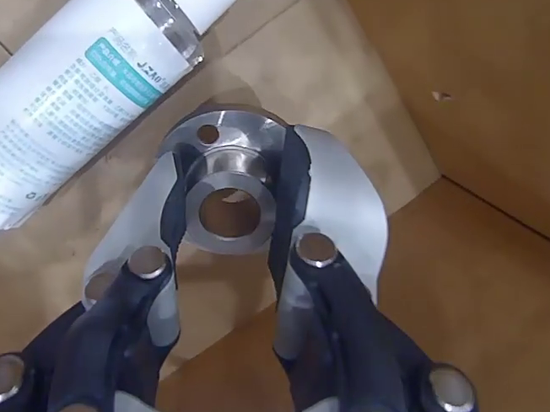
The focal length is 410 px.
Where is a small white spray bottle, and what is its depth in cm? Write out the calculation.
Location: (121, 43)
Edges: (66, 4), (155, 102)
Apparent size = √((155 - 66)² + (102 - 4)²) = 132 px
Real size ≈ 3.7 cm
Distance from the camera = focal length × real size / apparent size = 410 × 3.7 / 132 = 11.5 cm
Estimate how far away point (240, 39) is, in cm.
15.0
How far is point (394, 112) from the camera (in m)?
0.17
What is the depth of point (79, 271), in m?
0.17
